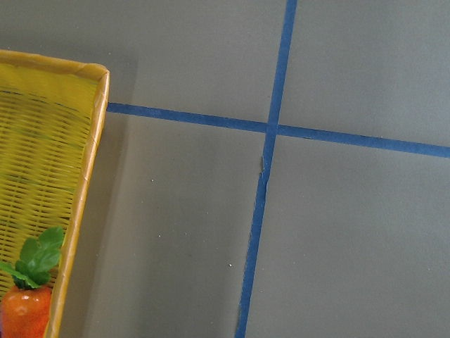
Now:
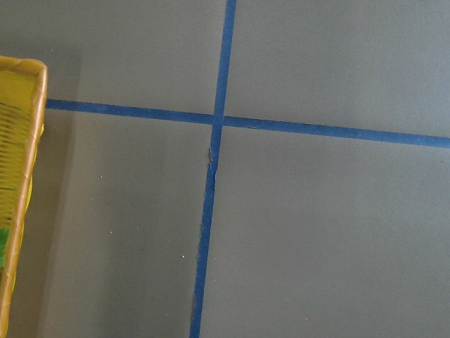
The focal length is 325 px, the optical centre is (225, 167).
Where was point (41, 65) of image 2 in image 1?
[105, 70]
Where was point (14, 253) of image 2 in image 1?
[71, 253]
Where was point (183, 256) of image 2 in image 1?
[230, 265]
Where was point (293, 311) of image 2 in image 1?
[342, 329]
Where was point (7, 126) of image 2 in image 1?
[64, 127]
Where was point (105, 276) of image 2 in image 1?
[152, 279]
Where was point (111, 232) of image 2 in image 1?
[160, 236]
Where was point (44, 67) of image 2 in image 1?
[107, 72]
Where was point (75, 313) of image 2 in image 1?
[121, 314]
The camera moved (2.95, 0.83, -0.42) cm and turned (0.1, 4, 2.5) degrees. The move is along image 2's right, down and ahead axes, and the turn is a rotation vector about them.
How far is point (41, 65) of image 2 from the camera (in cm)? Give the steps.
Match in image 1: (105, 70)
Lens distortion: small
With the camera's turn undone = (105, 70) rotated by (-0.1, -4, -2.5) degrees = (74, 74)
Parallax in x = 74 - 41 = 33 px
Pixels from centre = 74 - 225 = -151 px
Depth = (focal length · move right - pixels from centre · move ahead) / parallax = (325 · 2.95 - (-151) · (-0.42)) / 33 = (958.75 - 63.42) / 33 = 895.33 / 33 = 27.1 cm
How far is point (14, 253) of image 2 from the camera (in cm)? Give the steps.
Match in image 1: (71, 253)
Lens distortion: small
With the camera's turn undone = (71, 253) rotated by (-0.1, -4, -2.5) degrees = (46, 264)
Parallax in x = 46 - 14 = 32 px
Pixels from centre = 46 - 225 = -179 px
Depth = (focal length · move right - pixels from centre · move ahead) / parallax = (325 · 2.95 - (-179) · (-0.42)) / 32 = (958.75 - 75.18) / 32 = 883.57 / 32 = 27.6 cm
